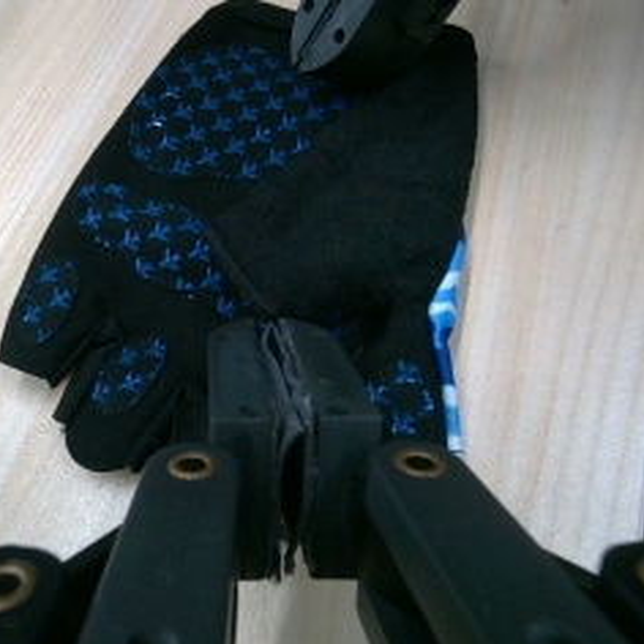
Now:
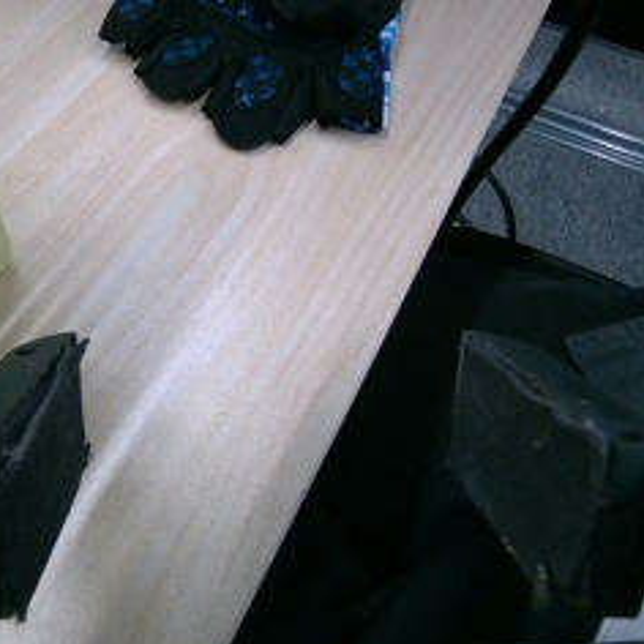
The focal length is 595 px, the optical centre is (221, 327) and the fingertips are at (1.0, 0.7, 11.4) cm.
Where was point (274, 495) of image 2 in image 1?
out of view
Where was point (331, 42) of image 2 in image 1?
[353, 331]
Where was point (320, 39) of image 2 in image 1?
[336, 326]
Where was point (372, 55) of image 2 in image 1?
[414, 372]
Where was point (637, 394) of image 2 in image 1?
out of view
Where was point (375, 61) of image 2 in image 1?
[422, 379]
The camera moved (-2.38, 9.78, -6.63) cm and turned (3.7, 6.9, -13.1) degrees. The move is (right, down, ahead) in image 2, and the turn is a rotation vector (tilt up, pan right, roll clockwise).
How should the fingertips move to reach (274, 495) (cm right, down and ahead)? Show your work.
Match in image 1: out of view, so can't triangulate
Depth by eye ≈ 11.9 cm
Right of the camera = (x - centre x) × depth / focal length = (274 - 221) × 11.9 / 595 = 1.1 cm
Down from the camera = (y - centre y) × depth / focal length = (495 - 327) × 11.9 / 595 = 3.4 cm
From the fingertips = (right, down, depth) - fingertips = (1.1, 3.4, 11.9) - (1.0, 0.7, 11.4) = (0.1, 2.7, 0.5) cm
If I closed now, would that point be between the fingertips? no
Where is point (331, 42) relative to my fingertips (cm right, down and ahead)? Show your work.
Match in image 1: (353, 331)
Lens distortion: small
Corrected for the turn = (353, 331) rotated by (-3.7, -6.9, 13.1) degrees = (272, 390)
Disparity in y = 390 - 42 = 348 px
Pixels from centre = 390 - 327 = 63 px
Depth = (focal length × move down - pixels from centre × move ahead) / disparity = (595 × 9.78 - 63 × (-6.63)) / 348 = (5819.1 - (-417.69)) / 348 = 6236.79 / 348 = 17.9 cm
Right of the camera = (x - centre x) × depth / focal length = (331 - 221) × 17.9 / 595 = 3.3 cm
Down from the camera = (y - centre y) × depth / focal length = (42 - 327) × 17.9 / 595 = -8.6 cm
From the fingertips = (right, down, depth) - fingertips = (3.3, -8.6, 17.9) - (1.0, 0.7, 11.4) = (2.3, -9.3, 6.5) cm
If I closed now, would that point be between the fingertips? no
